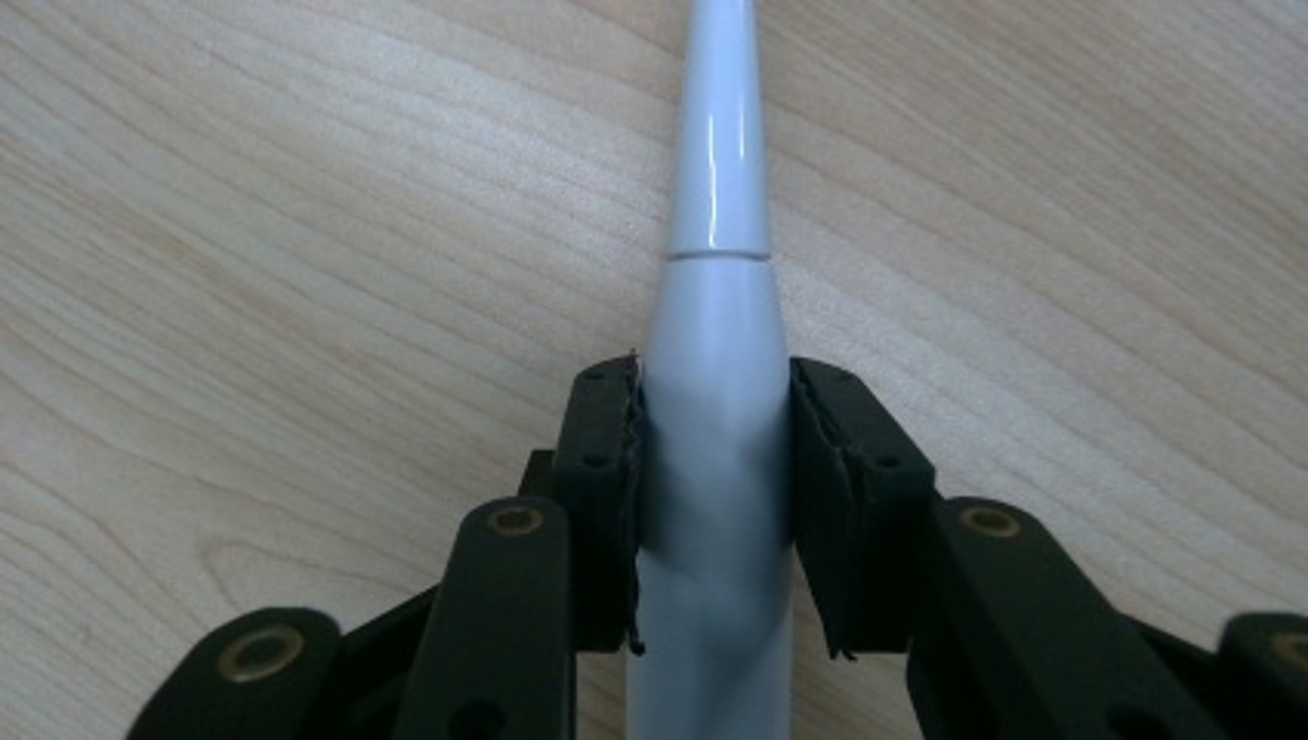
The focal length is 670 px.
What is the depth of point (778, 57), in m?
0.12
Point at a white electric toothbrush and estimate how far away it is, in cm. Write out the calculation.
Location: (711, 383)
Opposite edges: (643, 370), (788, 370)
Size in pixels = 788 − 643 = 145 px
Physical size ≈ 2.0 cm
Depth = focal length × physical size / size in pixels = 670 × 2.0 / 145 = 9.2 cm
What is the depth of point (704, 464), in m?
0.09
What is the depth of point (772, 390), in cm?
8.9
